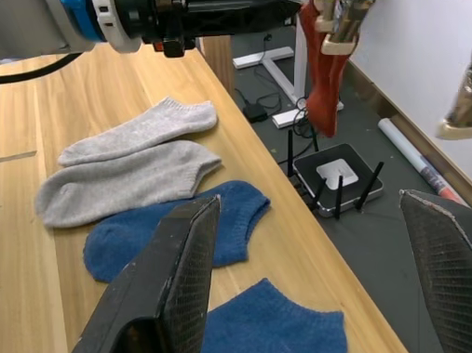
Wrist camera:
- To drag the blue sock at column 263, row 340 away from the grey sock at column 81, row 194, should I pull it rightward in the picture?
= yes
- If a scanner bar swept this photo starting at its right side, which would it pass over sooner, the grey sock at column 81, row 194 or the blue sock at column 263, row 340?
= the blue sock
